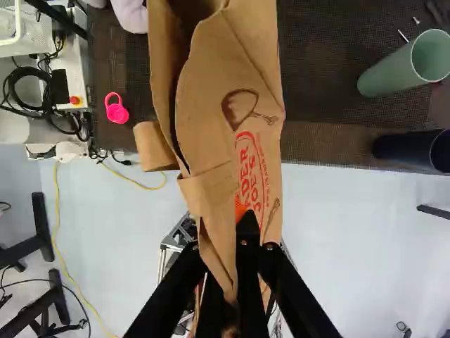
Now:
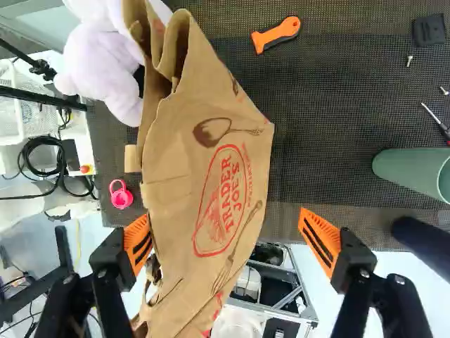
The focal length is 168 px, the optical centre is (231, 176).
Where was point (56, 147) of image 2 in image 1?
[43, 83]
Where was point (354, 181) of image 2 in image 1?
[341, 100]
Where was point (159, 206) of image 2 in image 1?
moved
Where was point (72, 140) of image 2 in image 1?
[63, 70]
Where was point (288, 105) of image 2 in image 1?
[285, 25]
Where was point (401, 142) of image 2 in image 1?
hidden
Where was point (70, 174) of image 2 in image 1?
[58, 107]
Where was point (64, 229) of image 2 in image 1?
[41, 195]
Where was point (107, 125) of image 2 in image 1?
[106, 38]
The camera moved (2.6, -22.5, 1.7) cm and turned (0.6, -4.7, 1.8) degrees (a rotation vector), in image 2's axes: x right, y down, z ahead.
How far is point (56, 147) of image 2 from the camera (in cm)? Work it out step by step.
In image 1: (43, 83)
Lens distortion: too large to triangulate
Depth by eye ≈ 72.5 cm
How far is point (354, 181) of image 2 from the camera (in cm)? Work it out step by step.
In image 1: (341, 100)
Lens distortion: small
Without the rotation = (341, 100) rotated by (-0.6, 4.7, -1.8) degrees = (359, 94)
Parallax in y = 94 − 181 = -87 px
Pixels from centre = 94 − 176 = -82 px
Depth = (focal length × move down − pixels from centre × move ahead) / parallax = (168 × (-22.5) − (-82) × 1.7) / (-87) = (-3780 − (-139.4)) / (-87) = -3640.6 / (-87) = 41.8 cm
